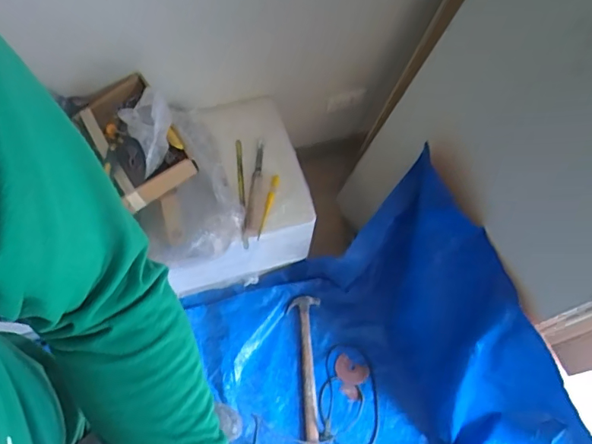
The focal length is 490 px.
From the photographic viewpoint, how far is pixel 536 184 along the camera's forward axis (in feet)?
4.812

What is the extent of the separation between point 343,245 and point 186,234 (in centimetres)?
77.9

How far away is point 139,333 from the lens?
0.351m

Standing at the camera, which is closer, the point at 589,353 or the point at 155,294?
the point at 155,294

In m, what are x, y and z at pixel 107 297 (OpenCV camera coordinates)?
(-0.132, 0.053, 0.336)

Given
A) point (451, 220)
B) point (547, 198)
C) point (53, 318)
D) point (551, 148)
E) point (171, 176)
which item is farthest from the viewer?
point (547, 198)

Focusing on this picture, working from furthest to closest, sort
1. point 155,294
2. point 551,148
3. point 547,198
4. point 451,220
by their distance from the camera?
point 547,198, point 551,148, point 451,220, point 155,294

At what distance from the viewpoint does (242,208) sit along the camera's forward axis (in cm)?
117.3

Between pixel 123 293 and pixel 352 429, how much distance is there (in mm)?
1186

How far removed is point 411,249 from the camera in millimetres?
1354

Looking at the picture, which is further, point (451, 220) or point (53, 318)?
point (451, 220)

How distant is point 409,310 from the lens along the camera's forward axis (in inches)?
57.35

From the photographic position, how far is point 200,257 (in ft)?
3.549

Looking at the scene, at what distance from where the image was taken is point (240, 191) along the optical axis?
1.234m

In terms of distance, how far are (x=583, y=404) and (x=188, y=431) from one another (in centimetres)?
121.6

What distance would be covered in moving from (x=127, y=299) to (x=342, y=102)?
1223 millimetres

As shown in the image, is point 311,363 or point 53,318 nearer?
point 53,318

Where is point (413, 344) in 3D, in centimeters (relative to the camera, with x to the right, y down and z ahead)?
(34.1, 35.7, 146.0)

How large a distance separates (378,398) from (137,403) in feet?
4.204

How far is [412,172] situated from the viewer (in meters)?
1.244

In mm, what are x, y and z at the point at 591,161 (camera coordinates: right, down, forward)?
(734, -151, 1270)

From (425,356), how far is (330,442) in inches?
14.21

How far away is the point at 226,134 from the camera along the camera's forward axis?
1.298 meters
